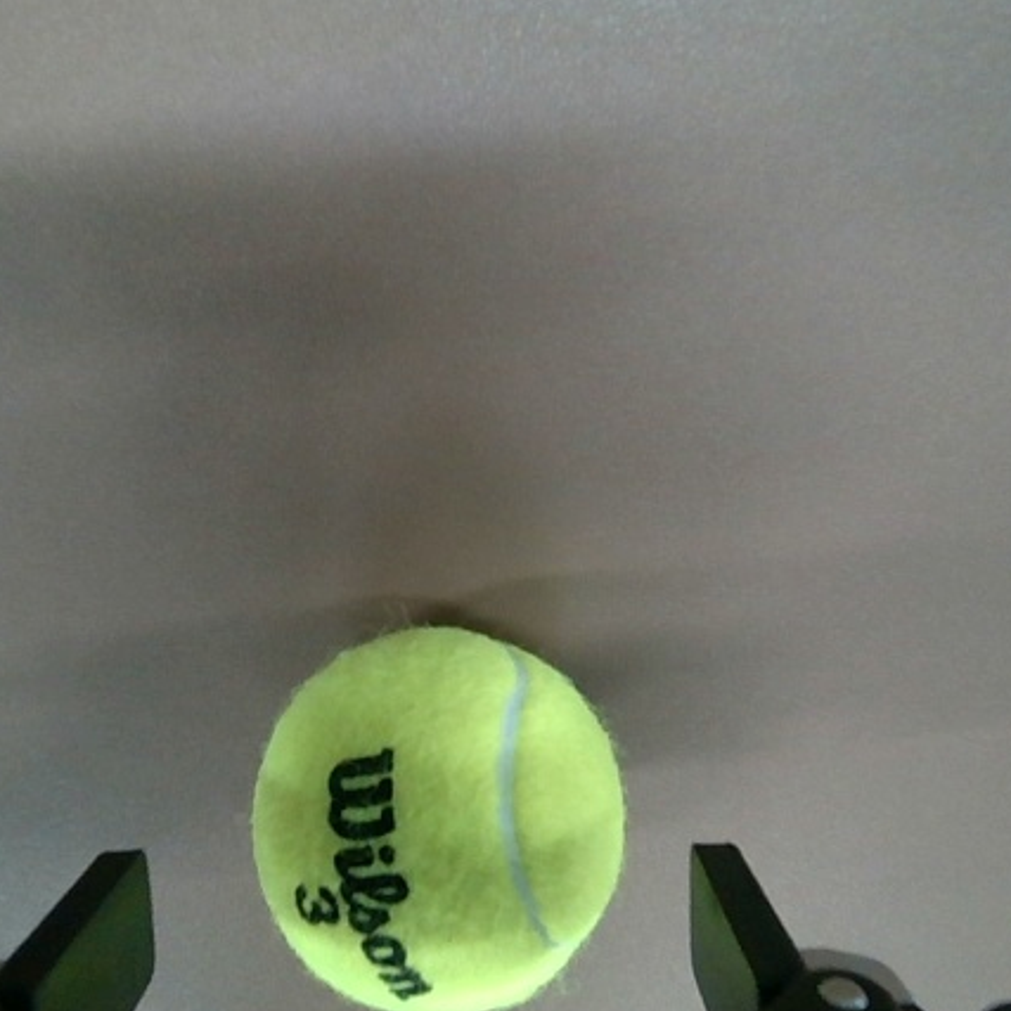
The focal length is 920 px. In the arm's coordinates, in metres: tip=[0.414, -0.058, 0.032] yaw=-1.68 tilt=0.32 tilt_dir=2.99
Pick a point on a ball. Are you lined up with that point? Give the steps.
Ball: at (436, 815)
Going straight down, the gripper lands at: (421, 862)
Offset right in the picture ≈ 0.004 m
Offset up in the picture ≈ 0.027 m
Picture right, in the arm's axes = (cos(yaw), sin(yaw)) = (cos(-1.68), sin(-1.68)) = (-0.109, -0.994)
Picture up, in the arm's axes = (-sin(yaw), cos(yaw)) = (0.994, -0.109)
Move = offset right · picture right + offset up · picture up = 0.004 · (-0.109, -0.994) + 0.027 · (0.994, -0.109) = (0.026, -0.007) m
Goal = tip + move = (0.414, -0.058) + (0.026, -0.007) = (0.440, -0.065) m
Distance to move = √(0.026² + (-0.007)²) = 0.027 m
Lined up (within 0.02 m)? 0.027 ≥ 0.02, so no
